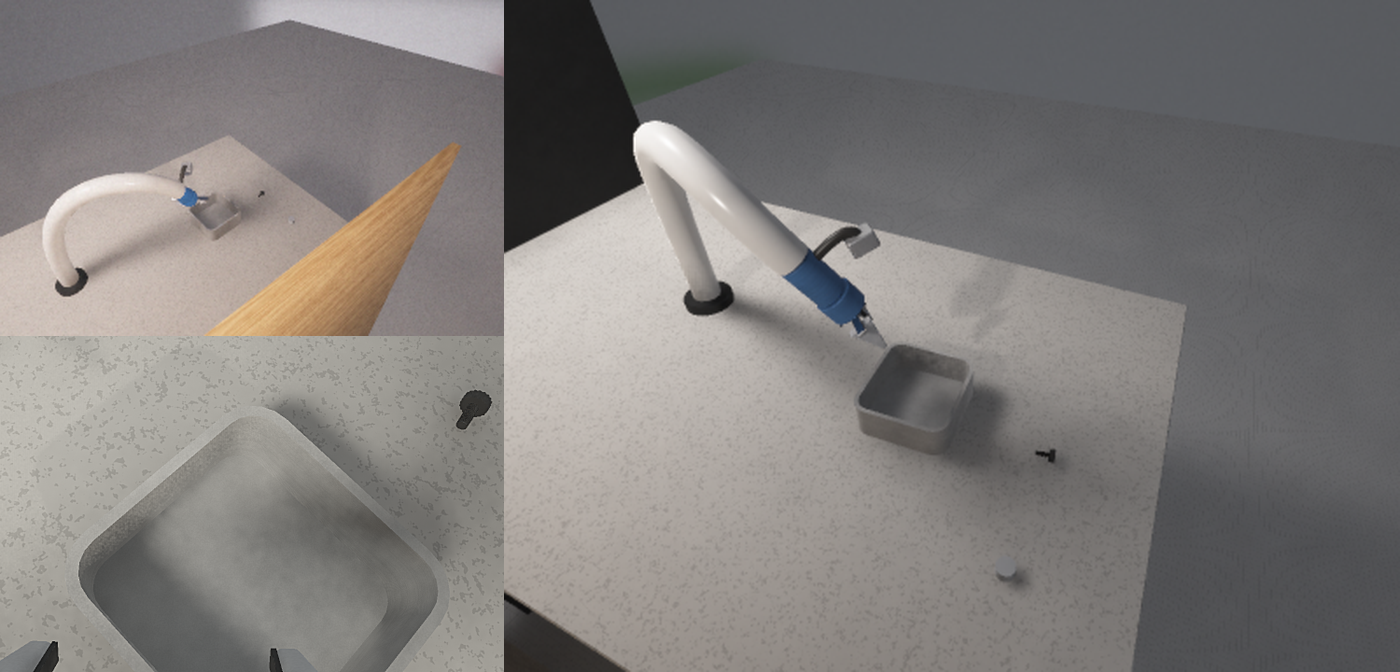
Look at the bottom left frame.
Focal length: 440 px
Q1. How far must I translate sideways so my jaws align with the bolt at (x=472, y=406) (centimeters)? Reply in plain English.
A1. I need to move sideways to line up with the bolt at (x=472, y=406), and the move is 20cm right.

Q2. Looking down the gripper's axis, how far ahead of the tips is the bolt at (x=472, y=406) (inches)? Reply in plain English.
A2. The remaining forward travel before the fingers are even with the bolt at (x=472, y=406) is 8in.

